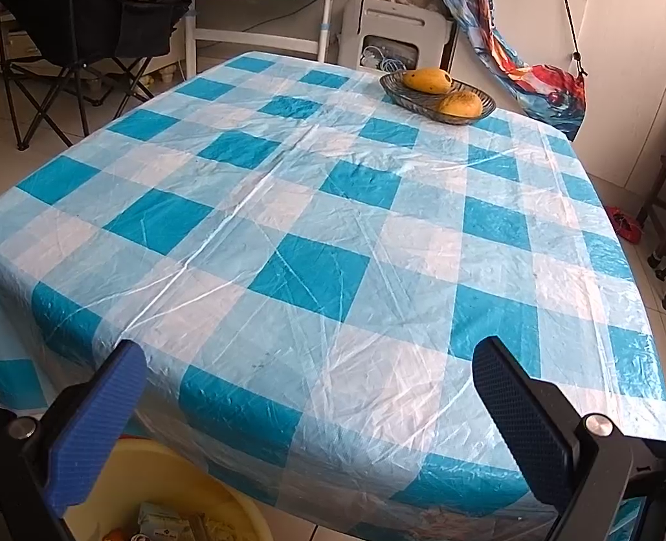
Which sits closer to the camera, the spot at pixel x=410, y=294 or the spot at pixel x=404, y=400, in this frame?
the spot at pixel x=404, y=400
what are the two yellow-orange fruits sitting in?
a dark see-through dish
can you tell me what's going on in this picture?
a gripper is facing a table covered with a shiny blue and white checked cloth, with some fruit at the far end and a yellow tub down below.
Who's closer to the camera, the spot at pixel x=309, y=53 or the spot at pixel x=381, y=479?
the spot at pixel x=381, y=479
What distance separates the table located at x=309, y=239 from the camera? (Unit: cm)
24.4 cm
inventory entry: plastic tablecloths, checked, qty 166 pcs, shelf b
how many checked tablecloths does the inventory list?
the inventory lists 166 pcs.
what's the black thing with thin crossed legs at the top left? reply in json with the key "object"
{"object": "folding chair"}
